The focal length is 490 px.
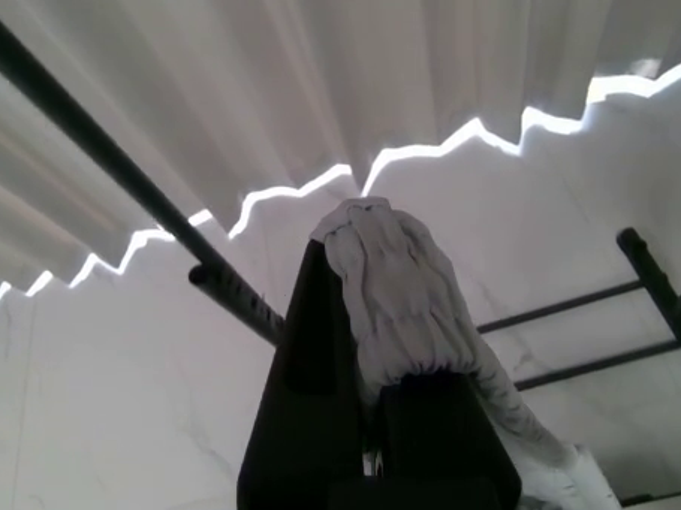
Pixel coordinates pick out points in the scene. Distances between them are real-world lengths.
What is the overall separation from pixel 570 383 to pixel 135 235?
1255mm

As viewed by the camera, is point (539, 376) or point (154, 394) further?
point (154, 394)

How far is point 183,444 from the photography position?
1.190 m

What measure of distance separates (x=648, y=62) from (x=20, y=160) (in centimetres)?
158.9

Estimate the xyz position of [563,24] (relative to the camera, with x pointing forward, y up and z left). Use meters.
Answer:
(1.100, 0.510, -0.491)

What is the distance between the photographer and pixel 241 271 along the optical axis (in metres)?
1.372

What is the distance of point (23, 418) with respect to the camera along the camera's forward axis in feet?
4.320

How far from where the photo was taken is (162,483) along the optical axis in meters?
1.160

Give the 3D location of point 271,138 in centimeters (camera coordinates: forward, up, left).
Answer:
(123.6, 29.9, 17.7)

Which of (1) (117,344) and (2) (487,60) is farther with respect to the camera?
(1) (117,344)

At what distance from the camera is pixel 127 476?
1184 millimetres

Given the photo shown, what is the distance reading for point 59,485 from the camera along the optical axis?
3.969ft

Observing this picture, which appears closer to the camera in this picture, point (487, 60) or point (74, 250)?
point (487, 60)

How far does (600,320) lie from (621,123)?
22.00 inches

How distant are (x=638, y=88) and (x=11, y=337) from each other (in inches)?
77.15

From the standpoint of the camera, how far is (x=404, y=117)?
1304 millimetres

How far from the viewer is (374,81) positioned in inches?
46.43

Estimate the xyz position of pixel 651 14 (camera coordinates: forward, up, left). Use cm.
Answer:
(115.6, 55.4, -71.3)

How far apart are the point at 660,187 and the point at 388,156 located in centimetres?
67.5

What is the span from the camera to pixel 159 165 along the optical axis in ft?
3.817

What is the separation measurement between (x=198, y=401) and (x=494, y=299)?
2.573 feet
